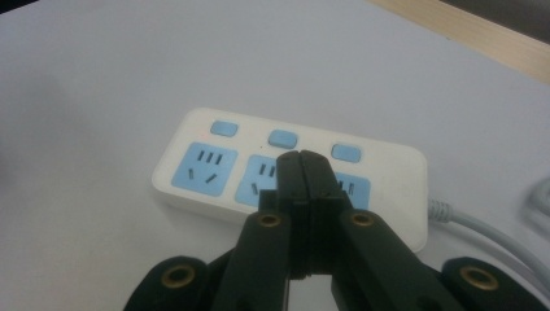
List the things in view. Power strip, grey cord, black gripper, pale tabletop
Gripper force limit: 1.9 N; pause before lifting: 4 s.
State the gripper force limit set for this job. The gripper force limit is 1.9 N.
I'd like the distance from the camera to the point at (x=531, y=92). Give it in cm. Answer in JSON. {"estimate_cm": 24.5}
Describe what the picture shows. A black gripper is positioned over a white power strip with light blue outlets and switches on a pale grey surface.
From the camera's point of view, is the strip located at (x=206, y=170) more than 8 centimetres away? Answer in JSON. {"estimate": true}
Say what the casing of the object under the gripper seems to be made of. It seems to be made of plastic.
